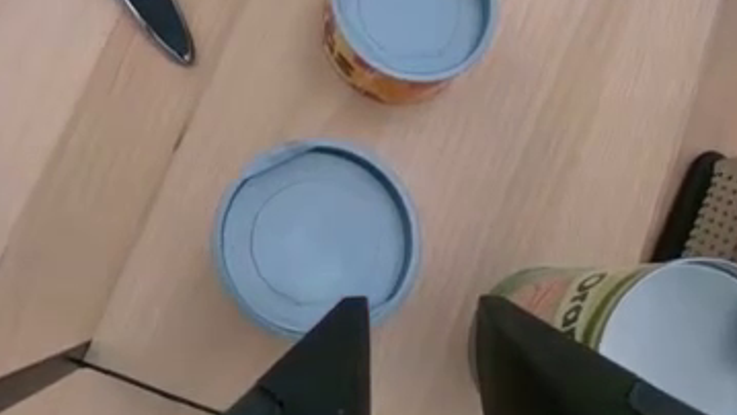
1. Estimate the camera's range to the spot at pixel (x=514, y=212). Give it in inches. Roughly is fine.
It's roughly 11 inches from the lens.
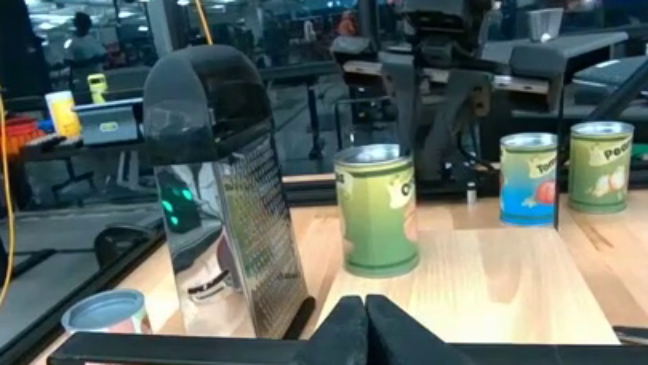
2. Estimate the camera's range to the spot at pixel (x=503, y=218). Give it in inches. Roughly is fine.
It's roughly 25 inches from the lens.
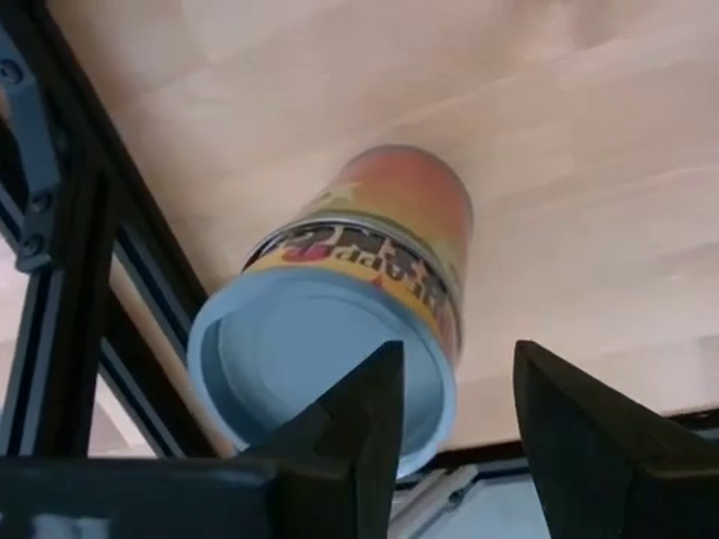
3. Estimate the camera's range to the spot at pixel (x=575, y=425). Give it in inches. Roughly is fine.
It's roughly 3 inches from the lens.
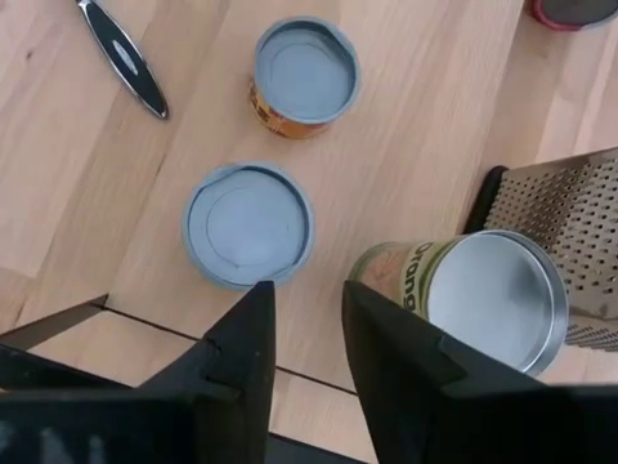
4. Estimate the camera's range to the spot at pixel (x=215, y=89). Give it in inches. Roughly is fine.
It's roughly 10 inches from the lens.
